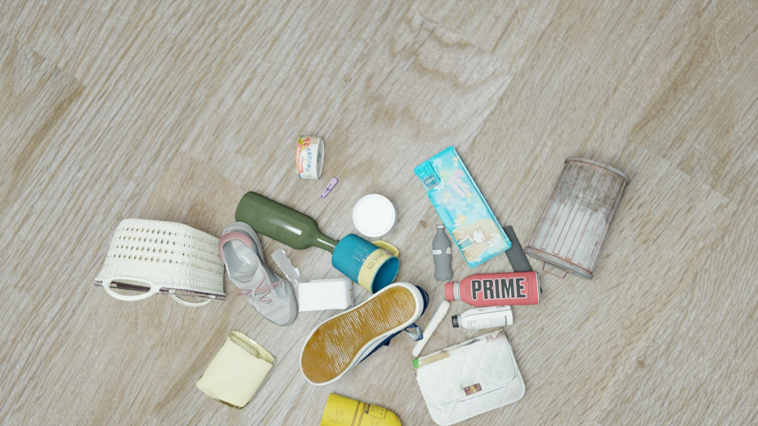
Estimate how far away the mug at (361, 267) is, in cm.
105.1
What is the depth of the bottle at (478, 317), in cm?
105.6
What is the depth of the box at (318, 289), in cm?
105.2
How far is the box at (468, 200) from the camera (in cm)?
105.6
